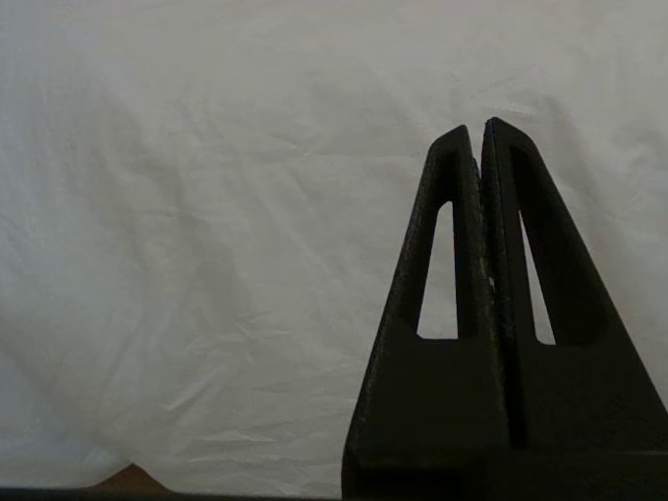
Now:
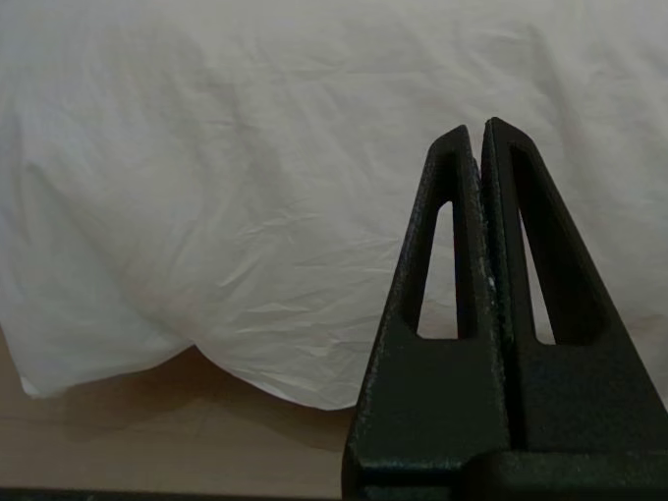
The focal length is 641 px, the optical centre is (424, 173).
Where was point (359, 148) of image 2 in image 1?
[333, 250]
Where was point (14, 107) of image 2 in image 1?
out of view
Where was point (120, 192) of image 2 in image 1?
[40, 296]
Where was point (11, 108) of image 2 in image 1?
out of view
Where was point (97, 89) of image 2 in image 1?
[12, 169]
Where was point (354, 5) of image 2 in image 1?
[326, 67]
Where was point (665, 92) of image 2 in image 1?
out of view
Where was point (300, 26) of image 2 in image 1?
[259, 92]
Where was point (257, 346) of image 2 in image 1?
[215, 476]
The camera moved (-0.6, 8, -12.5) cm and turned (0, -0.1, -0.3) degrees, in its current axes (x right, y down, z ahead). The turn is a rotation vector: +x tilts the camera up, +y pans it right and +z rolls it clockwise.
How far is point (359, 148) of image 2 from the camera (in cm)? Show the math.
Match in image 1: (333, 250)
Lens distortion: small
Corrected for the turn = (333, 250) rotated by (0, 0.1, 0.3) degrees = (334, 250)
Disparity in y = 250 - 148 = 102 px
Pixels from centre = 250 - 173 = 77 px
Depth = (focal length * move down - pixels from centre * move ahead) / disparity = (641 * 8 - 77 * (-12.5)) / 102 = (5128 - (-962.5)) / 102 = 6090.5 / 102 = 59.7 cm
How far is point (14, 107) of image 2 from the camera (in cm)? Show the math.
Match in image 1: out of view, so can't triangulate
Depth ~ 65.9 cm
